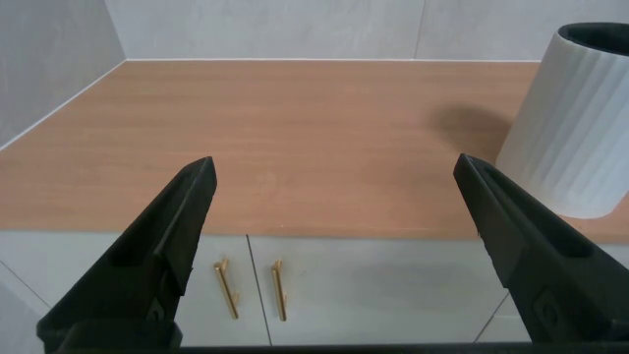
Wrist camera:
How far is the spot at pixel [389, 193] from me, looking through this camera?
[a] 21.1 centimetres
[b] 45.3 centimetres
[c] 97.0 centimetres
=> b
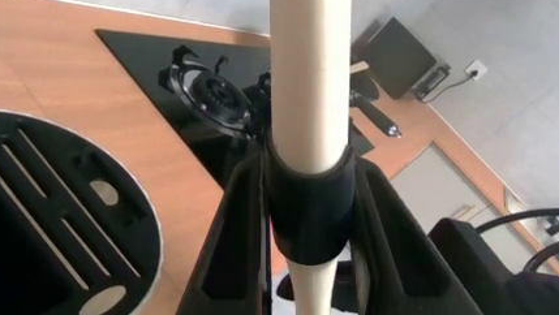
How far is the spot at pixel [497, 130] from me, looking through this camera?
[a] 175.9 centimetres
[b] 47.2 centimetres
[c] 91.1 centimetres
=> a
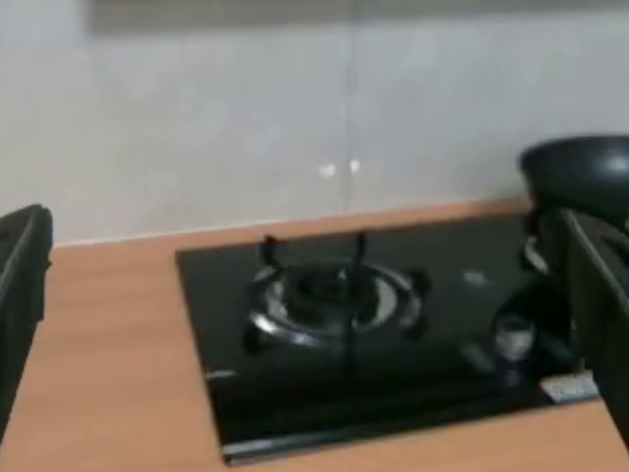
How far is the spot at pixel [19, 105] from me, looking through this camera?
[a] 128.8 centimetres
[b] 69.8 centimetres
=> b
